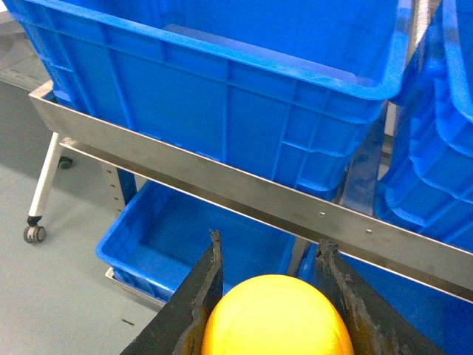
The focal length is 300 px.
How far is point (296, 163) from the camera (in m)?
0.32
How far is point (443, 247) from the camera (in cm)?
31.8
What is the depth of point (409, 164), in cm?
30.0
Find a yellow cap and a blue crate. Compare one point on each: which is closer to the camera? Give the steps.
Yellow cap: at (273, 314), depth: about 7.0 cm
Blue crate: at (273, 94), depth: about 26.3 cm
Depths: 7.0 < 26.3
Answer: yellow cap
